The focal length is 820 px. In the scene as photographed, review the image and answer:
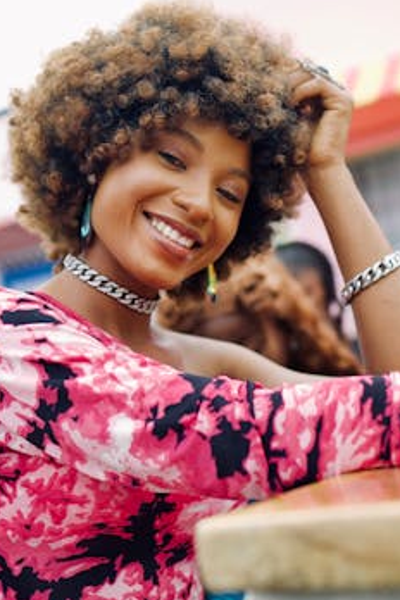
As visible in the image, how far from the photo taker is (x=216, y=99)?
51.2 inches

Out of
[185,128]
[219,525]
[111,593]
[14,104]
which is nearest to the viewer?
[219,525]

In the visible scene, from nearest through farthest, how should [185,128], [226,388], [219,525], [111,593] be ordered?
1. [219,525]
2. [226,388]
3. [111,593]
4. [185,128]

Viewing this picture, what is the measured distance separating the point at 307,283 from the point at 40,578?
2.45 m

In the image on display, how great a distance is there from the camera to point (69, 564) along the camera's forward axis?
1.02 metres

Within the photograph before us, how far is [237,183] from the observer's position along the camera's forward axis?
1.34 metres

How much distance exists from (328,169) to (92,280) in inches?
19.5

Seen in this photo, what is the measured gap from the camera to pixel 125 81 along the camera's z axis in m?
1.32

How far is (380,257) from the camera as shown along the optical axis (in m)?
1.37

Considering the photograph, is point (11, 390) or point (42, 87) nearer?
point (11, 390)

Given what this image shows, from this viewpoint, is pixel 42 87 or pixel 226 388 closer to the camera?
pixel 226 388

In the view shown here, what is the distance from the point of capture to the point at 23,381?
2.93 ft

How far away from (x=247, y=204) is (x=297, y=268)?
180 cm

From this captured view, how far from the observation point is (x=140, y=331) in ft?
4.51

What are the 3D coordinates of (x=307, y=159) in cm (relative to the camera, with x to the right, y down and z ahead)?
(20, -26, 151)

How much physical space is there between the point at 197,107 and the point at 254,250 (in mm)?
495

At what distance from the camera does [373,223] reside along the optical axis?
141 centimetres

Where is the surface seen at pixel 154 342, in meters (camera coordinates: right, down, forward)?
(-0.08, 0.07, 1.41)

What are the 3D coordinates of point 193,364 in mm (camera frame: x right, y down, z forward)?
(-11, 111, 1448)

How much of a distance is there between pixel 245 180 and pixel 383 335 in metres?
0.34

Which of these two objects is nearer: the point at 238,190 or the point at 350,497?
the point at 350,497

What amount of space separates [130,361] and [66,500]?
22cm

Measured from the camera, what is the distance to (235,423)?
0.80m
